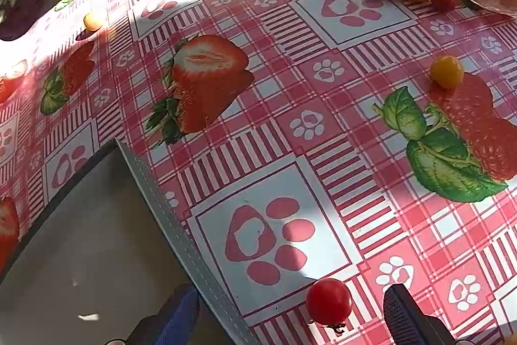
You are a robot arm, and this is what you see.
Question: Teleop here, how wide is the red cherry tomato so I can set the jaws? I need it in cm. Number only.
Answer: 2.2

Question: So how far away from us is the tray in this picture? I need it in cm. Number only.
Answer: 16.6

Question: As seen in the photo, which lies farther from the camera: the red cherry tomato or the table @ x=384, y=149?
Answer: table

